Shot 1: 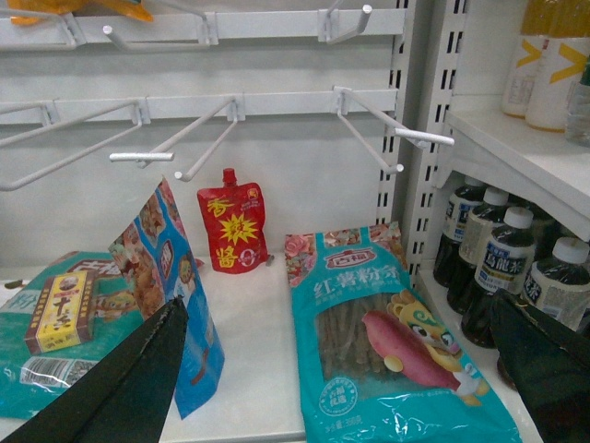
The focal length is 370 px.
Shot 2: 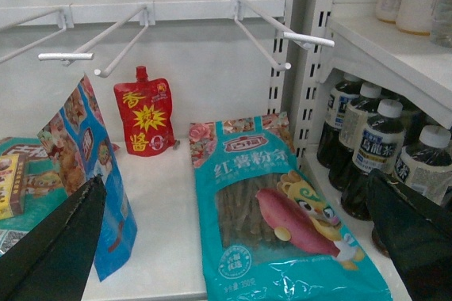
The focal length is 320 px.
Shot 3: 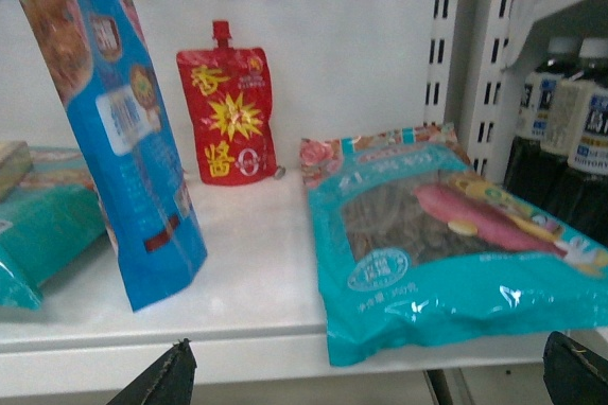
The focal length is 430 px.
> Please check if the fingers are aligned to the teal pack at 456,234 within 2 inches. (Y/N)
N
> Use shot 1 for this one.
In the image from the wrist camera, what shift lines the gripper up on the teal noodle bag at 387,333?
I'd say 3.6 inches to the right and 9.9 inches down.
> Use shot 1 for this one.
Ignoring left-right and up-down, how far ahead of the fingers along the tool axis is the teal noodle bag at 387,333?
Around 9.1 inches forward.
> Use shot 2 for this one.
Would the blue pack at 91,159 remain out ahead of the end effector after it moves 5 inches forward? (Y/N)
Y
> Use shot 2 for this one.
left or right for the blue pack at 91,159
That's left.
